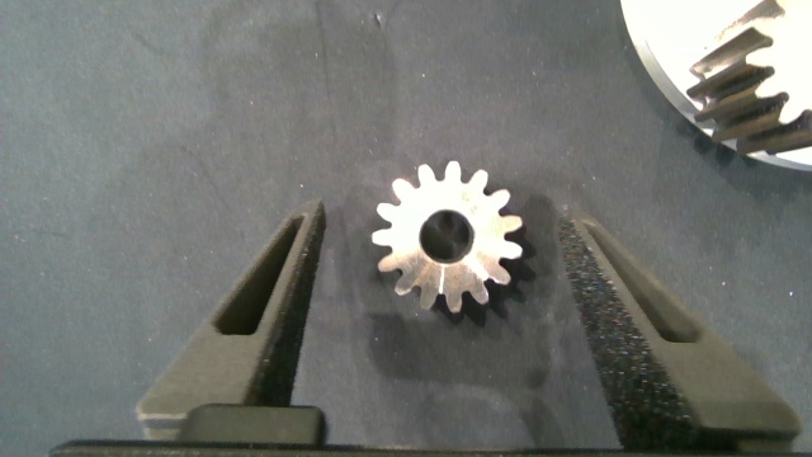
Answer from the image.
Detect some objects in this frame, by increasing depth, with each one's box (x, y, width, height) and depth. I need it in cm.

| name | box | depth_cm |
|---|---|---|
| small metal gear | [688, 0, 124, 155] | 10.3 |
| small metal gear | [372, 161, 151, 153] | 11.5 |

